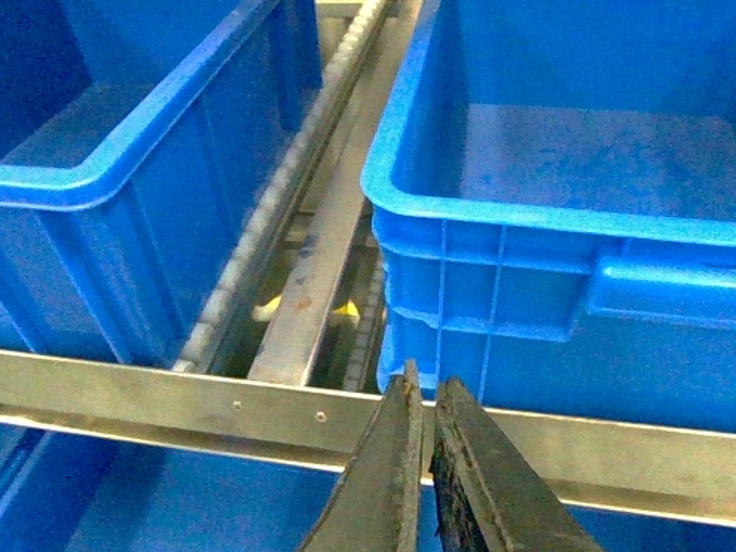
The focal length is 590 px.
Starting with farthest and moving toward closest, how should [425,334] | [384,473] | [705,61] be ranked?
[705,61], [425,334], [384,473]

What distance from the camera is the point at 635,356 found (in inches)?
11.36

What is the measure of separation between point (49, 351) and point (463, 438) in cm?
40.5

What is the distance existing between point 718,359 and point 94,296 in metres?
0.34

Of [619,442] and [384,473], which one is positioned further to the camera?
[619,442]

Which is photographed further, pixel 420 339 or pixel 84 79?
pixel 84 79

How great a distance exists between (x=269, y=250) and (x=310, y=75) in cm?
27.3

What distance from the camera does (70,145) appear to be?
0.67m

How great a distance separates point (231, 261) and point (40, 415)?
0.615 feet

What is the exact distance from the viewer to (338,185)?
0.56m

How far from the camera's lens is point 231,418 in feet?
1.34

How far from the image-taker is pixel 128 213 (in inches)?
13.20

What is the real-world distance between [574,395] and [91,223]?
0.904ft

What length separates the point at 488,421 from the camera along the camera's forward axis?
0.09 meters

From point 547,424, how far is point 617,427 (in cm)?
3.8

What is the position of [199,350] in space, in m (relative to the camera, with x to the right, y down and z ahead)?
(-0.123, 0.054, 0.437)

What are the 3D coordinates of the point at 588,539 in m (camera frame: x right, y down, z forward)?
(0.024, 0.029, 0.064)

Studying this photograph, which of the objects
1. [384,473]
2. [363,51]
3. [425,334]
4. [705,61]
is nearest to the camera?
[384,473]

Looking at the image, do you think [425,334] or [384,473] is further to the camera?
[425,334]

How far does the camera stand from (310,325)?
0.41 metres

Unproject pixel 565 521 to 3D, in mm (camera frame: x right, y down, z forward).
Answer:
(23, 28, 67)

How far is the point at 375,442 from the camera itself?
80mm

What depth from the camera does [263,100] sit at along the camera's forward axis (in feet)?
1.83
